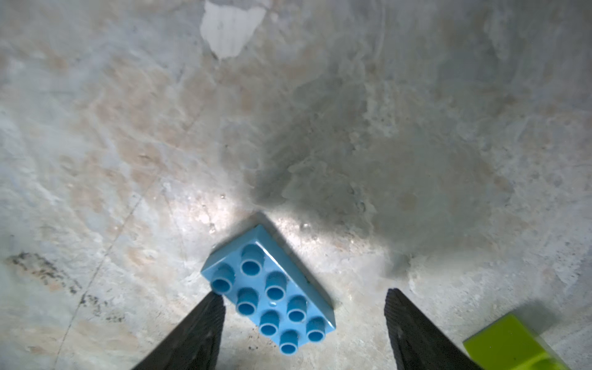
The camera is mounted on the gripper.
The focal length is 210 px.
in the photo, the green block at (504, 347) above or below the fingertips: below
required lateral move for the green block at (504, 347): right
